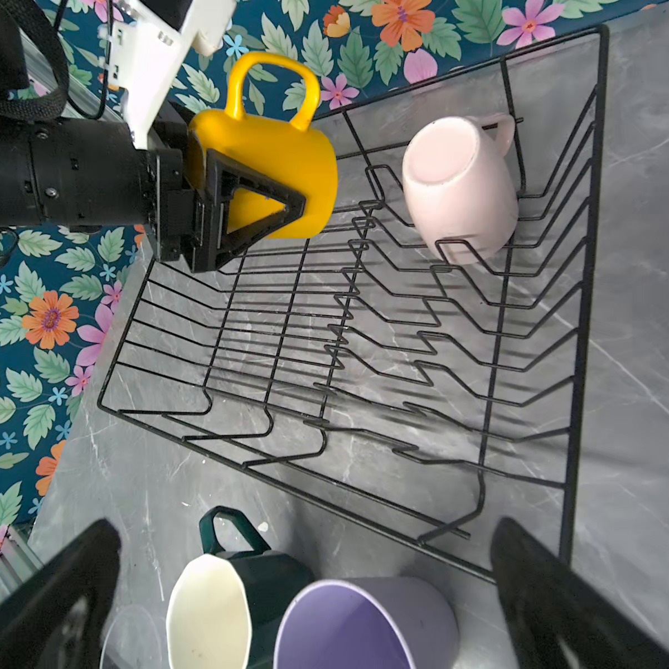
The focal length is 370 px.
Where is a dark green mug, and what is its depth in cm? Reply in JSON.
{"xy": [225, 637], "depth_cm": 30.7}
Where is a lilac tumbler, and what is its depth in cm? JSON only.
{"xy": [355, 623], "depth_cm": 27.4}
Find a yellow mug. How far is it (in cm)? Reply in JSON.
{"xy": [288, 151], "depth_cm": 25.4}
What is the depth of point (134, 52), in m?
0.196
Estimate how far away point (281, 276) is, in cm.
50.2
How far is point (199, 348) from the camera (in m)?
0.550
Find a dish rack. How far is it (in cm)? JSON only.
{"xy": [373, 374], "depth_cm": 38.1}
